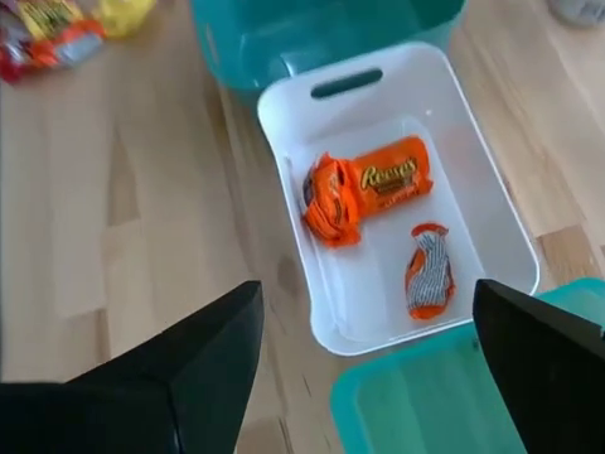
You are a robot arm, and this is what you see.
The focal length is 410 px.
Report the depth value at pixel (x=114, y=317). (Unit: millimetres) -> 351
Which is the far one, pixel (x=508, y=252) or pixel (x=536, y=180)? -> pixel (x=536, y=180)
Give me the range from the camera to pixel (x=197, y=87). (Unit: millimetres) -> 410
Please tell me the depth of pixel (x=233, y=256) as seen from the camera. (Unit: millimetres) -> 349
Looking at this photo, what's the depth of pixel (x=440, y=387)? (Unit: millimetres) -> 288
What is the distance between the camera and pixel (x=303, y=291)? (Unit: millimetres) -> 330
